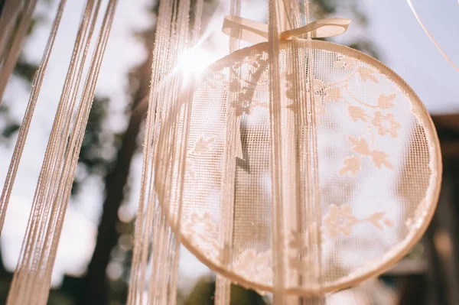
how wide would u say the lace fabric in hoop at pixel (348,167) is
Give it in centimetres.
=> 19.5 centimetres.
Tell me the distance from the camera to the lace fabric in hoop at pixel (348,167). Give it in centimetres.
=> 36.8 centimetres.
